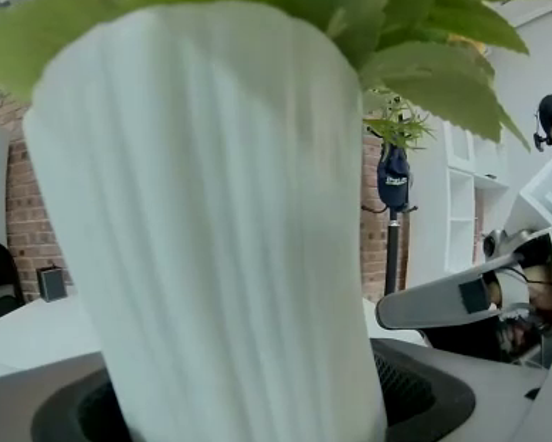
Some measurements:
The point at (x=363, y=239) sits forty-five inches from the camera.
In this image, the point at (x=444, y=259) is behind the point at (x=394, y=314) by roughly thirty-one inches.
From the viewpoint of this photo, the point at (x=389, y=304) is five inches away.
The point at (x=396, y=306) is at a depth of five inches.
